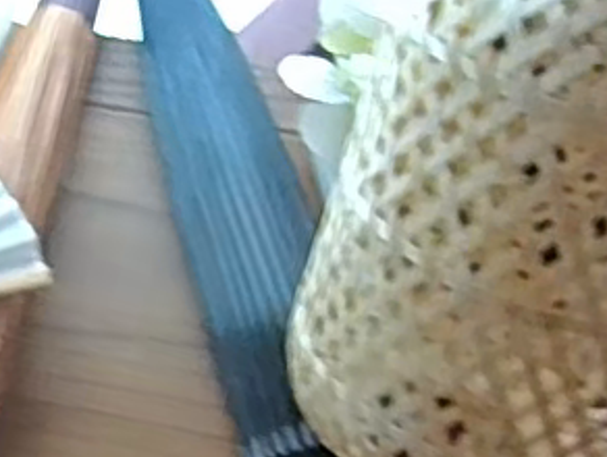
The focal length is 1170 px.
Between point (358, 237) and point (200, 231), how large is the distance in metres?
0.208

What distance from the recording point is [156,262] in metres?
0.775

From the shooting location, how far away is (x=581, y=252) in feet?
1.516

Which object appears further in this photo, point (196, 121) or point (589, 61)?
point (196, 121)

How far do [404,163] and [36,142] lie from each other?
0.965 ft

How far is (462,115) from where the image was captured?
47.0 centimetres

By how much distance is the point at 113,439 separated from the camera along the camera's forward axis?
2.199 feet

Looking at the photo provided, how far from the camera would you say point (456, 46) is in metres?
0.466

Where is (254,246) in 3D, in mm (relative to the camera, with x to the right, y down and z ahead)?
(-30, 11, 703)

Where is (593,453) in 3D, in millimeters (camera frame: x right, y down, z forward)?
(127, 100, 523)

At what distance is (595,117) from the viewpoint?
44.2 centimetres

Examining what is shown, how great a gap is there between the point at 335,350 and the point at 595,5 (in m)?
0.198

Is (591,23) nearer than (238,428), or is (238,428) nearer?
(591,23)

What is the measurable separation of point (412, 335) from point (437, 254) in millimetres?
41

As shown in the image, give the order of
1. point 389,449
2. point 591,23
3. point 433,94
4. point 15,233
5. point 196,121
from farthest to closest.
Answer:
point 196,121 > point 15,233 > point 389,449 > point 433,94 > point 591,23

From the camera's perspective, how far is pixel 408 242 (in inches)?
19.59

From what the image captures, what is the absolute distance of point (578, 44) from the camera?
435mm

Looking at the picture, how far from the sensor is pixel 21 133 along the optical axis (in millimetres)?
705

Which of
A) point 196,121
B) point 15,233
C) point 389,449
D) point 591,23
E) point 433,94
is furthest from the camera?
point 196,121

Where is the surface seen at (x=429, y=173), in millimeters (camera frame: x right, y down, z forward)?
(51, -22, 486)

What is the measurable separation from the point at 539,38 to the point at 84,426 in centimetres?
36.6

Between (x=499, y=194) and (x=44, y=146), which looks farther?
(x=44, y=146)

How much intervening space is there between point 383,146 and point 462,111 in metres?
0.047
